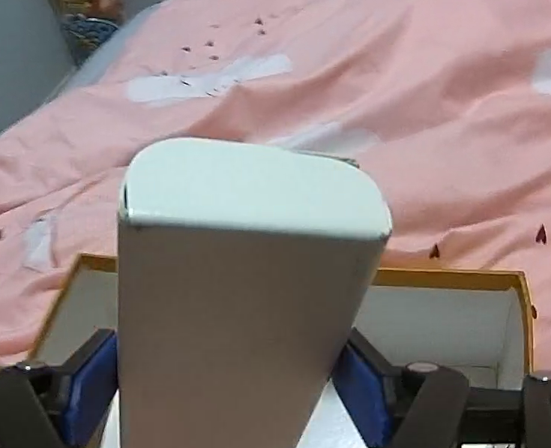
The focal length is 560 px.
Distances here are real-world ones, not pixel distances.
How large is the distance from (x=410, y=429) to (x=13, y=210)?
0.598 meters

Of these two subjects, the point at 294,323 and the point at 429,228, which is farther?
the point at 429,228

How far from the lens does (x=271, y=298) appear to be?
0.336ft

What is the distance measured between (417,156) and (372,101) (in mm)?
101

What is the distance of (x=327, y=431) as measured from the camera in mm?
371

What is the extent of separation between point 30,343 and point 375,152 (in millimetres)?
344

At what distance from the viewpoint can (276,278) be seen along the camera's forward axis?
100 millimetres

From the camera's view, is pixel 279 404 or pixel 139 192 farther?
pixel 279 404

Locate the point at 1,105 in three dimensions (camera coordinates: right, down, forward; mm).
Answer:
(-922, -399, 1712)

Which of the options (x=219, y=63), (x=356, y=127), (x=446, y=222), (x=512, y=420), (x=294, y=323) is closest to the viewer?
(x=512, y=420)

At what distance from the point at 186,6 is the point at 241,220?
923mm

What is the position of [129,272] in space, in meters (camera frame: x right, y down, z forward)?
(-0.026, 0.009, 0.097)

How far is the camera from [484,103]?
21.08 inches

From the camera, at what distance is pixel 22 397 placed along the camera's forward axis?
80 mm

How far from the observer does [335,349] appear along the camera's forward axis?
113mm

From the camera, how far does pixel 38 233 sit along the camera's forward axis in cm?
52.1

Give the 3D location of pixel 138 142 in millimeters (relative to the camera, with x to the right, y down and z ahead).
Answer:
(-149, -89, 596)

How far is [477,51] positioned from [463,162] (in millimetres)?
153

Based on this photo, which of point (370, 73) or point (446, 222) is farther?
point (370, 73)

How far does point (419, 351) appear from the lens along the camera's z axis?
378 millimetres

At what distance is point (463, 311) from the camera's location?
335 mm

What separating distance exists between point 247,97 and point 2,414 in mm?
552

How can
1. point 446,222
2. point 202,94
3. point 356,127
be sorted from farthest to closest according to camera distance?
point 202,94
point 356,127
point 446,222
